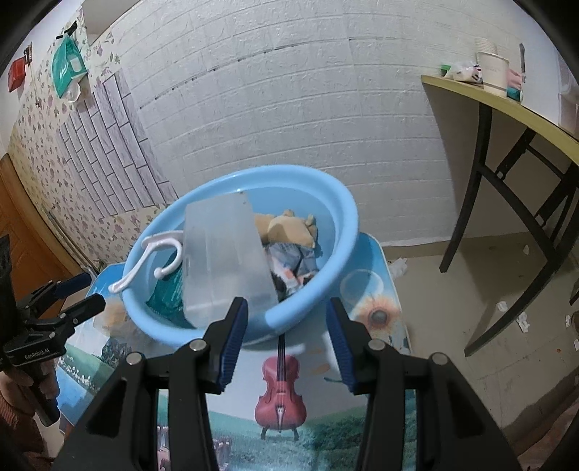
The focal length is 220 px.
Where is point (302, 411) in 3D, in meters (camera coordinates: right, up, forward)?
(0.013, -0.142, 0.150)

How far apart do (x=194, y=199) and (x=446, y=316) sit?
883mm

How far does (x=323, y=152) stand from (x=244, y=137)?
0.792ft

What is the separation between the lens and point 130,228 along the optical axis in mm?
930

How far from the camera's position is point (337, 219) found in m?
0.204

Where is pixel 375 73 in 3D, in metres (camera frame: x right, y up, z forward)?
(0.232, 0.450, 0.421)

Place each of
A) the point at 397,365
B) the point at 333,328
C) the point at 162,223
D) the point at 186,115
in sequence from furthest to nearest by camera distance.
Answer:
the point at 186,115 > the point at 162,223 > the point at 333,328 > the point at 397,365

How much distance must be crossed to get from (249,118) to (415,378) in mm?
664

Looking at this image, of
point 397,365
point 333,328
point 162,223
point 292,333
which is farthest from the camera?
point 162,223

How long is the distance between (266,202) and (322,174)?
0.095 metres

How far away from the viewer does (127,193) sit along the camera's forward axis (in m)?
0.775

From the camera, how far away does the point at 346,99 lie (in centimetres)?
49.1

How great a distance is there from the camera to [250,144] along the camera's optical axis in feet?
2.025

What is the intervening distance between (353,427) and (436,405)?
0.429 feet

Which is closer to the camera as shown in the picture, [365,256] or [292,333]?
[292,333]

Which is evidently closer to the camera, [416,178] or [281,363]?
[281,363]

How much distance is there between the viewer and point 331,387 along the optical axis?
16.1 centimetres

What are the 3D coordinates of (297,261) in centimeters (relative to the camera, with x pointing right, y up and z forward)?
(0.7, -1.2, 15.5)

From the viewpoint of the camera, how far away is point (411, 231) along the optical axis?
0.787 meters

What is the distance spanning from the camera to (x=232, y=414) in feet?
0.508

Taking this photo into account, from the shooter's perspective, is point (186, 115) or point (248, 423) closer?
point (248, 423)

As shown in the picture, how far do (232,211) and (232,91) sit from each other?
53.1 cm

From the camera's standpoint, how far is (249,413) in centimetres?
15.4
